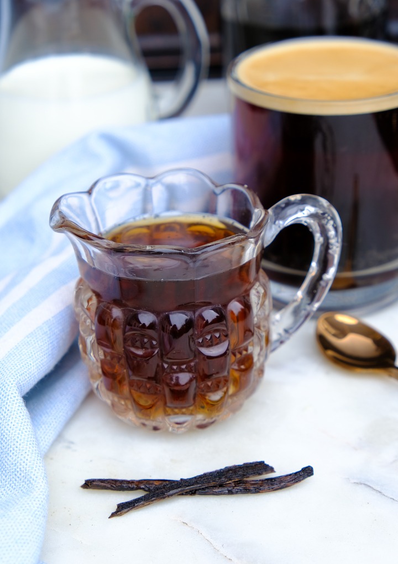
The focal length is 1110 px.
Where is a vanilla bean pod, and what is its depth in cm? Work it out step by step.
Pixel: (210, 489)
Edges: (81, 486), (313, 472)
Size in pixels = sqrt((313 - 81)**2 + (486 - 472)**2) = 232 px
True size ~ 7.7 cm
Distance = focal length * true size / size in pixels = 1110 * 7.7 / 232 = 36.8 cm
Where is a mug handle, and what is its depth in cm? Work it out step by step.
Pixel: (319, 261)
Edges: (274, 350), (314, 196)
Size in pixels = sqrt((314 - 274)**2 + (350 - 196)**2) = 159 px
True size ~ 5.8 cm
Distance = focal length * true size / size in pixels = 1110 * 5.8 / 159 = 40.5 cm
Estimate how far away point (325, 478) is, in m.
0.372
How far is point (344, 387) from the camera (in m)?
0.414
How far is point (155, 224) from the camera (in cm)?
41.1
